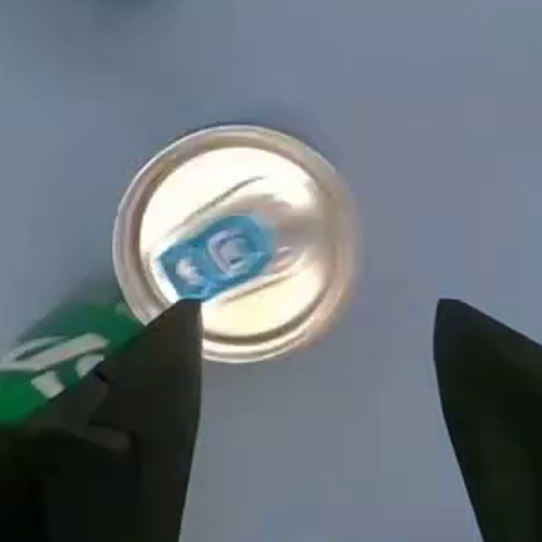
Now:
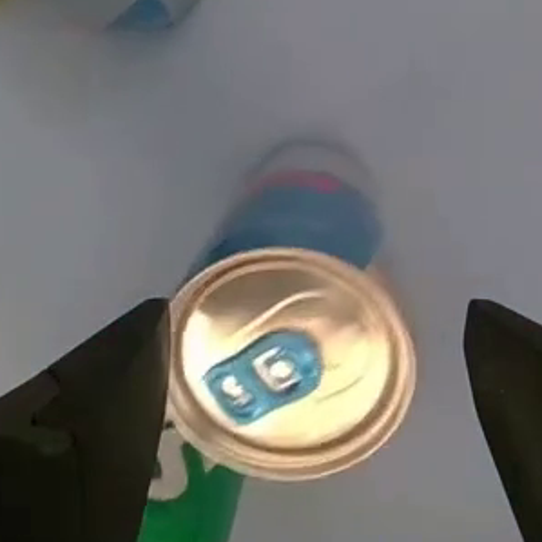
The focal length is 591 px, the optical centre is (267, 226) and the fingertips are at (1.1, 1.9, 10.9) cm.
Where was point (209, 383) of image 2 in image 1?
[164, 263]
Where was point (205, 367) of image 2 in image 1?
[163, 246]
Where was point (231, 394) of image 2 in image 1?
[182, 275]
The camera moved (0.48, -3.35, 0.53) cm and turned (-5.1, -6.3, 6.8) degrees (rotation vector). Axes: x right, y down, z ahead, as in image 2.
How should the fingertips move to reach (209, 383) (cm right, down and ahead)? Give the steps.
Same point in image 1: (164, 263)
Lens distortion: small
Without the rotation = (164, 263) rotated by (5.1, 6.3, -6.8) degrees = (232, 218)
Shift in y = 218 - 383 = -165 px
Pixels from centre = 218 - 226 = -8 px
Depth = (focal length * move down - pixels from centre * move ahead) / shift = (591 * (-3.35) - (-8) * 0.53) / (-165) = (-1979.85 - (-4.24)) / (-165) = -1975.61 / (-165) = 12.0 cm
Right of the camera = (x - centre x) * depth / focal length = (209 - 267) * 12.0 / 591 = -1.2 cm
Down from the camera = (y - centre y) * depth / focal length = (383 - 226) * 12.0 / 591 = 3.2 cm
Offset = (right, down, depth) - fingertips = (-1.2, 3.2, 12.0) - (1.1, 1.9, 10.9) = (-2.3, 1.3, 1.1) cm
Would the fingertips close on that exact spot? maybe
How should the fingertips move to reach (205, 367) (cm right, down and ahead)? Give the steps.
Same point in image 1: (163, 246)
Lens distortion: small
Without the rotation = (163, 246) rotated by (5.1, 6.3, -6.8) degrees = (229, 202)
Shift in y = 202 - 367 = -165 px
Pixels from centre = 202 - 226 = -24 px
Depth = (focal length * move down - pixels from centre * move ahead) / shift = (591 * (-3.35) - (-24) * 0.53) / (-165) = (-1979.85 - (-12.72)) / (-165) = -1967.13 / (-165) = 11.9 cm
Right of the camera = (x - centre x) * depth / focal length = (205 - 267) * 11.9 / 591 = -1.2 cm
Down from the camera = (y - centre y) * depth / focal length = (367 - 226) * 11.9 / 591 = 2.8 cm
Offset = (right, down, depth) - fingertips = (-1.2, 2.8, 11.9) - (1.1, 1.9, 10.9) = (-2.3, 0.9, 1.0) cm
Would the fingertips close on that exact spot? maybe
